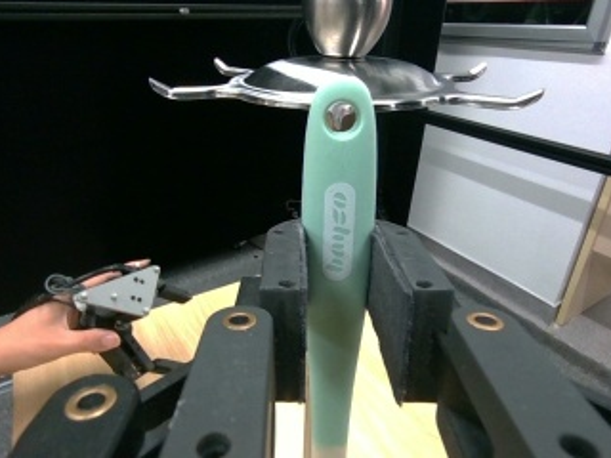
When the handle at (338, 249) and the surface at (126, 113) are compared by distance to the camera, the closer is the handle at (338, 249).
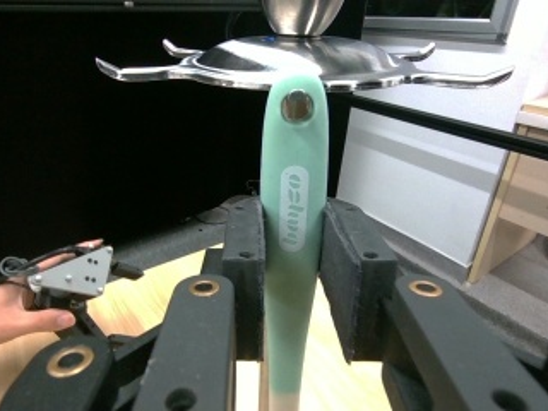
When the surface at (483, 305) and the surface at (218, 153) are compared by distance to the camera, the closer is the surface at (483, 305).
